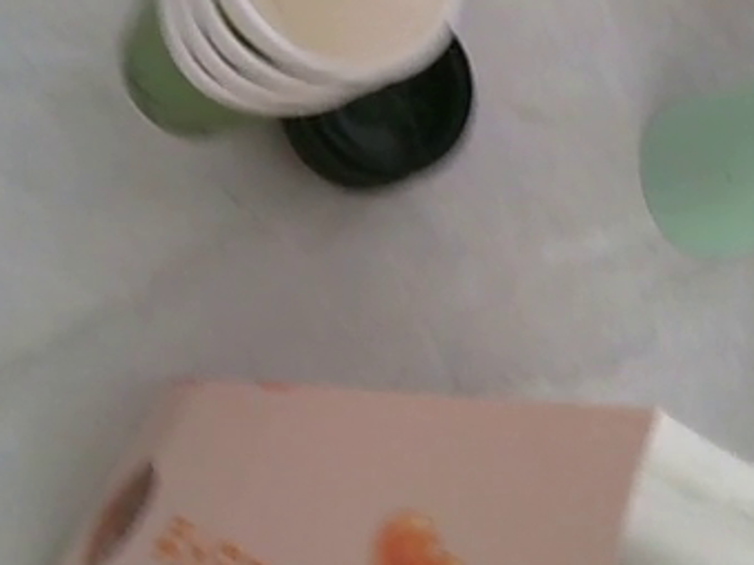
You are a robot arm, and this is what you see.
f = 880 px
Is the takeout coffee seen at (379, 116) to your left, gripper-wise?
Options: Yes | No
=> Yes
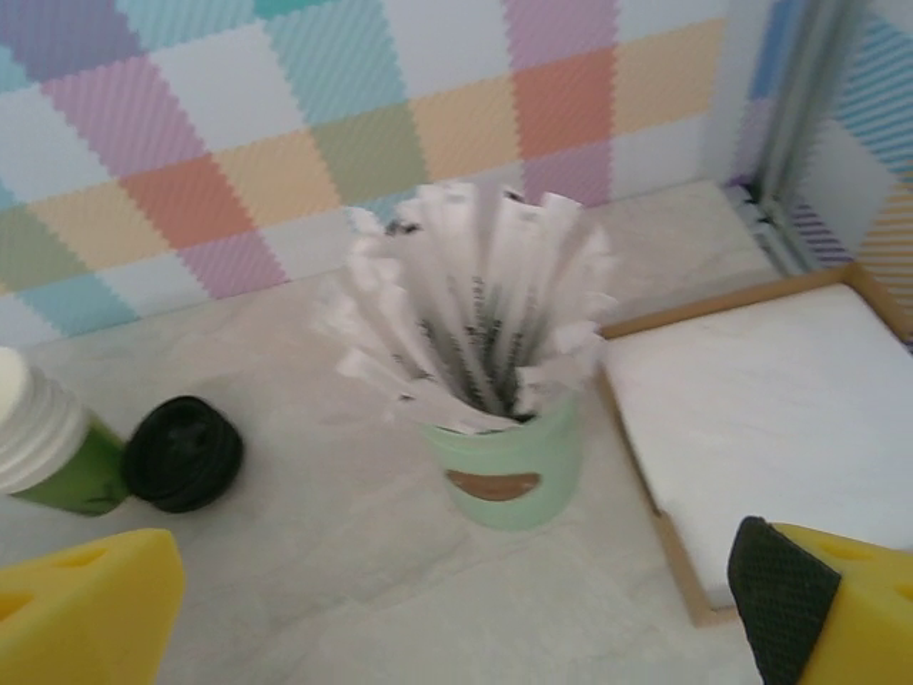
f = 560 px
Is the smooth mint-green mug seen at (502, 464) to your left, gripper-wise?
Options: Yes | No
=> No
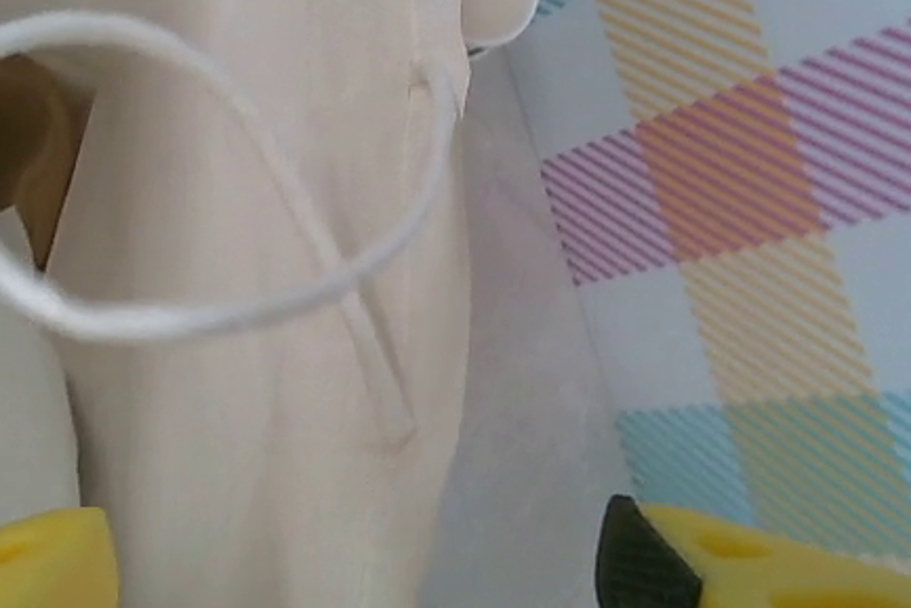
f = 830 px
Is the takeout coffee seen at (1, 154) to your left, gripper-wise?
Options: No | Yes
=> Yes
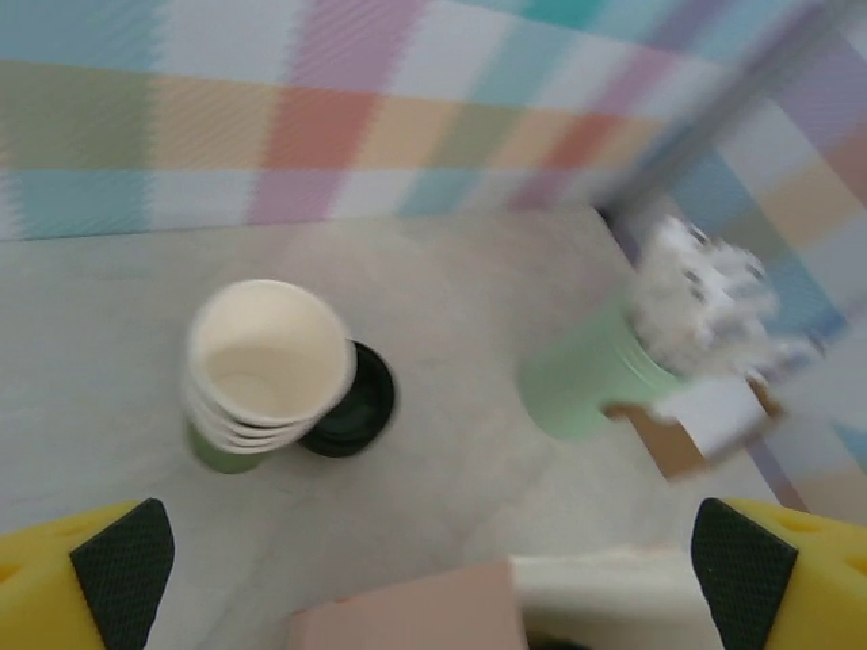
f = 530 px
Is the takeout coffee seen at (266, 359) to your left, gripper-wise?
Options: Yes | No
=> Yes
